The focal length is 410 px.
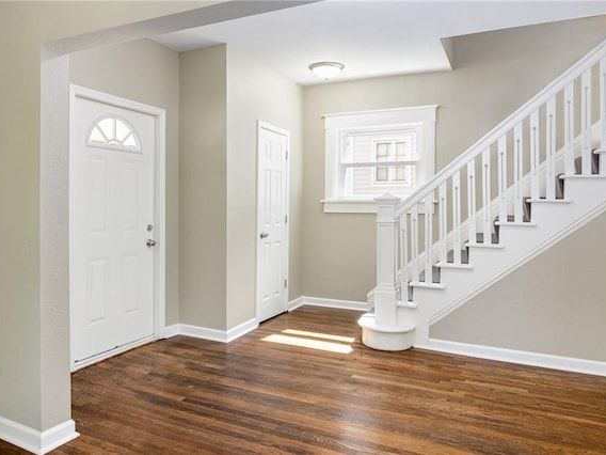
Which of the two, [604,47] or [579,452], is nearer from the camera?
[579,452]

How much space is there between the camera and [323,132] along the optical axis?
504 cm

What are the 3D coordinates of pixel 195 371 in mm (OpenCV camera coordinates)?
(-789, 1059, 3076)

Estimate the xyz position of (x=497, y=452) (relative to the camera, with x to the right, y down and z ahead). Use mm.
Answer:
(961, 1107, 2016)

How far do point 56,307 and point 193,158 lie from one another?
2.04 meters

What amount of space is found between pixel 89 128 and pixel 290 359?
7.74 feet

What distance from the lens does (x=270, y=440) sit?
84.2 inches

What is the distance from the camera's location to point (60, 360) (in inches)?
86.5

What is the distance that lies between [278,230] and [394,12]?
247 centimetres

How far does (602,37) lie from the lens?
3.81 meters

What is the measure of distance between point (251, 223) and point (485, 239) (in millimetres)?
2150

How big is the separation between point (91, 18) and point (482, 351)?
3.41 m

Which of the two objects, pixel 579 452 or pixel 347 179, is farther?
pixel 347 179

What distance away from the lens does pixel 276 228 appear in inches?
182

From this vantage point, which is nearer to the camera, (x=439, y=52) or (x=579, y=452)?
(x=579, y=452)

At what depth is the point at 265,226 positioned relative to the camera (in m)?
4.38

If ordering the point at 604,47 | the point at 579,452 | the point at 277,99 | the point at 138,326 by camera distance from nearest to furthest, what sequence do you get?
the point at 579,452, the point at 604,47, the point at 138,326, the point at 277,99

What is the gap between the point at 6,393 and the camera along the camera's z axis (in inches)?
87.4

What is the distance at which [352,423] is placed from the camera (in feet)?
7.56

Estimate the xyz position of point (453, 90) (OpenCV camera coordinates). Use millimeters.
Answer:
(1616, -1465, 4385)

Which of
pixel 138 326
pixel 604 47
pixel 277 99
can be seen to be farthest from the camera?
pixel 277 99

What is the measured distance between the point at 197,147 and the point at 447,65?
2671mm

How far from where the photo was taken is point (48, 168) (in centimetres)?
210
